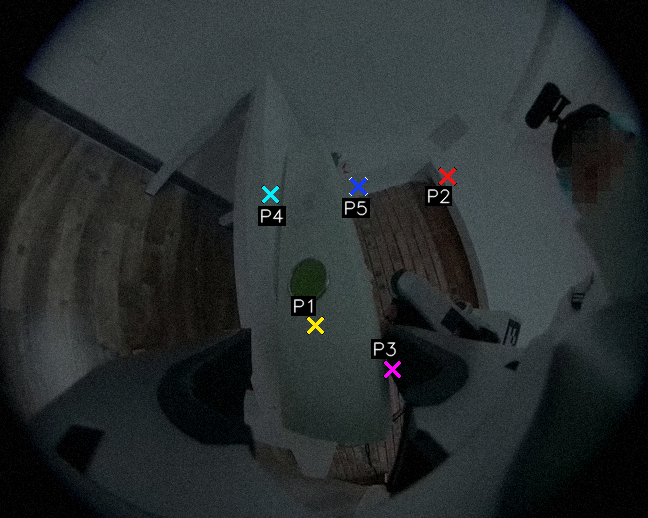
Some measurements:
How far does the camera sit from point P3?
6.9 cm.
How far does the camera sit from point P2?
68.0 cm.
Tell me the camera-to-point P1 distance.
7.7 cm.
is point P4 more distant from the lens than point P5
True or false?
False.
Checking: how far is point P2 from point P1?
106.1 cm.
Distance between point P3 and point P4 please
15.6 cm.
